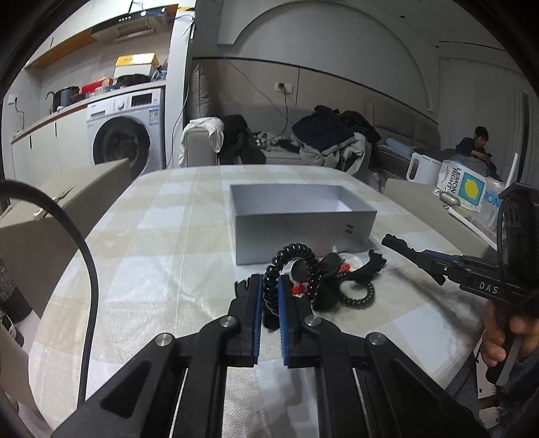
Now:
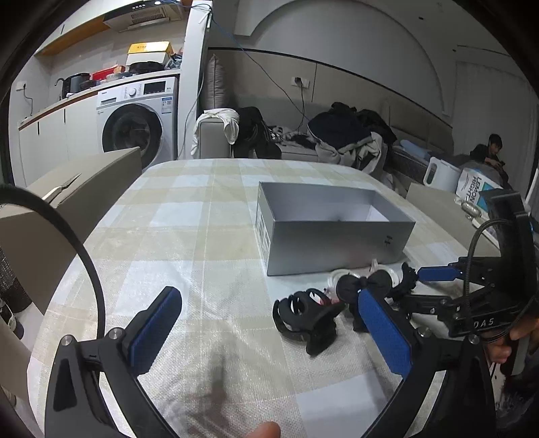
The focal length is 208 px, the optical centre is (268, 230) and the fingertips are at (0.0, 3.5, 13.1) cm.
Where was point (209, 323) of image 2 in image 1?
[183, 303]
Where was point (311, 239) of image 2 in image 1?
[271, 233]
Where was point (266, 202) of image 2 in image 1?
[233, 200]
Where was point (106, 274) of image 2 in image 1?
[100, 269]
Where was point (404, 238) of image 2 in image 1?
[367, 226]
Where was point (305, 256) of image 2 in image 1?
[270, 246]
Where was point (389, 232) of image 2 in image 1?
[350, 221]
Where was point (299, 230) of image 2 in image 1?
[261, 222]
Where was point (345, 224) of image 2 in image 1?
[304, 215]
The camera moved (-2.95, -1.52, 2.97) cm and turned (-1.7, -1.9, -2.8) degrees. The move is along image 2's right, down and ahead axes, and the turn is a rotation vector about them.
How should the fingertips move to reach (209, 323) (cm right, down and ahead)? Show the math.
In image 1: (183, 303)
Lens distortion: large, but it has little effect on this depth
Corrected for the turn = (183, 303) rotated by (1.7, 1.9, 2.8) degrees = (188, 291)
Shift in y = 291 − 323 = -32 px
Pixels from centre = 291 − 230 = 61 px
Depth = (focal length × move down − pixels from centre × move ahead) ÷ shift = (208 × (-1.52) − 61 × 2.97) ÷ (-32) = (-316.16 − 181.17) ÷ (-32) = -497.33 ÷ (-32) = 15.5 cm
Right of the camera ≈ -5.0 cm
Down from the camera ≈ 7.7 cm
From the fingertips = (right, down, depth) − fingertips = (-5.0, 7.7, 15.5) − (0.0, 3.5, 13.1) = (-5.0, 4.2, 2.4) cm
Would the fingertips close on that exact spot? no
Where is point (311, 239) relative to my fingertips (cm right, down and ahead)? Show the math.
In image 1: (271, 233)
Lens distortion: small
Corrected for the turn = (271, 233) rotated by (1.7, 1.9, 2.8) degrees = (278, 227)
Shift in x = 278 − 311 = -33 px
Pixels from centre = 278 − 268 = 10 px
Depth = (focal length × move right − pixels from centre × move ahead) ÷ shift = (208 × (-2.95) − 10 × 2.97) ÷ (-33) = (-613.6 − 29.7) ÷ (-33) = -643.3 ÷ (-33) = 19.5 cm
Right of the camera = (x − centre x) × depth ÷ focal length = (311 − 268) × 19.5 ÷ 208 = 4.0 cm
Down from the camera = (y − centre y) × depth ÷ focal length = (239 − 230) × 19.5 ÷ 208 = 0.8 cm
From the fingertips = (right, down, depth) − fingertips = (4.0, 0.8, 19.5) − (0.0, 3.5, 13.1) = (4.0, -2.7, 6.4) cm
Would the fingertips close on that exact spot? no
